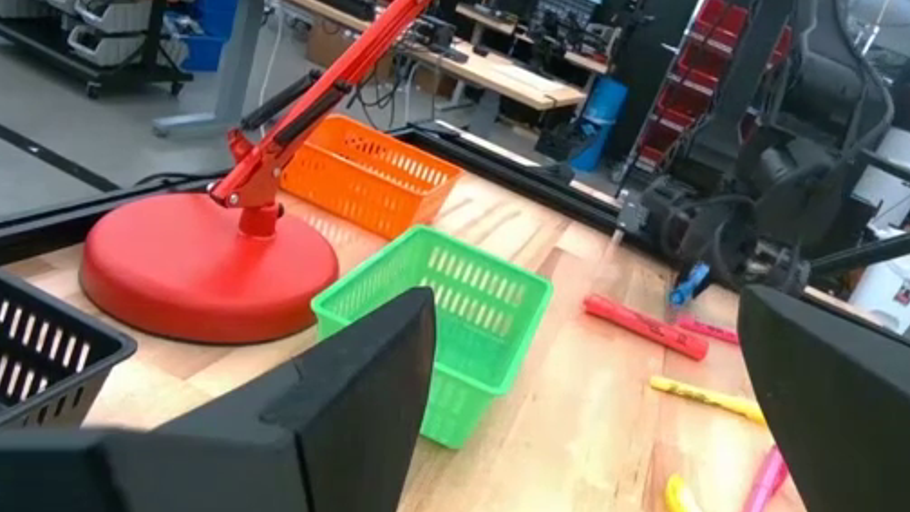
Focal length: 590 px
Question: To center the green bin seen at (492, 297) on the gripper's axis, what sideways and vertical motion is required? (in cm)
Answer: 4.7 centimeters left, then 15.3 centimeters down

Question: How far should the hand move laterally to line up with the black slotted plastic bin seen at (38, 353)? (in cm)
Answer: 22.6 centimeters left

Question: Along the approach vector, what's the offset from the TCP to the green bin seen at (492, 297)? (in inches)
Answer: ~11.7 inches

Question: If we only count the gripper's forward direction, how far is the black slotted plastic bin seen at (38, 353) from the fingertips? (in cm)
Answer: ~11.6 centimeters

